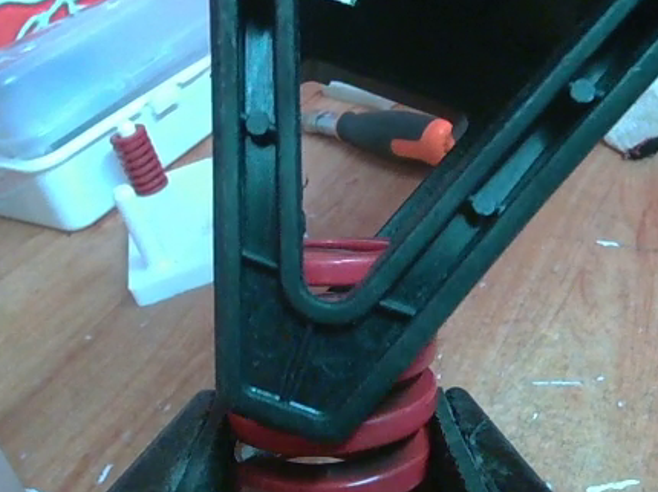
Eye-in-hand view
(1) Please report the distance between the lens and point (6, 136). Answer in cm. Answer in a sentence.
Solution: Its depth is about 44.7 centimetres.
(2) Find which of point (644, 106) and point (152, 486) lies farther from the camera. Answer in a sentence.
Solution: That's point (644, 106).
(3) i need the depth for point (39, 242)
Answer in cm. Tell me briefly.
Solution: Roughly 49.6 centimetres.
(4) In this photo, does point (452, 336) lie less than 70 centimetres from the point the shot was taken from? True or false?
Solution: True.
(5) How far into the scene is point (117, 318), counting from the camera (cm)? Tell me briefly.
Solution: 38.6 centimetres, roughly.
(6) Camera distance of point (176, 130) (cm)? Tell me briefly.
Solution: 54.9 centimetres, roughly.
(7) How much distance lies between point (6, 136) and point (39, 242), point to point (cm)? Tell me briefly.
Solution: Best guess: 9.4 centimetres.
